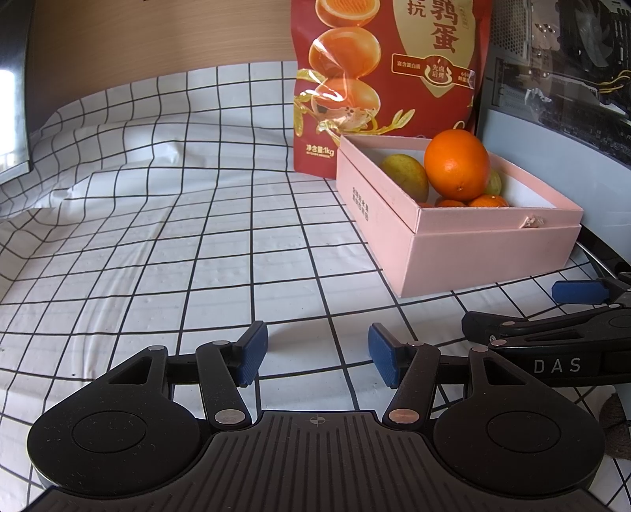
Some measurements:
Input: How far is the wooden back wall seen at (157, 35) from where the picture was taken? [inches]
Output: That's 11.7 inches.
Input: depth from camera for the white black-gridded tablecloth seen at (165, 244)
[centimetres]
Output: Close to 25.4 centimetres.
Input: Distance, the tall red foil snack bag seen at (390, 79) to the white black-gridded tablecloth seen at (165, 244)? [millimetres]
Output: Somewhere around 311 millimetres.
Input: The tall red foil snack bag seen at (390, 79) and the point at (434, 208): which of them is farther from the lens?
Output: The tall red foil snack bag seen at (390, 79), by depth.
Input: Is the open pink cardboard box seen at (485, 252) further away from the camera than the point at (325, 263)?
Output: no
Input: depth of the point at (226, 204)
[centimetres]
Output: About 32.3 centimetres from the camera.
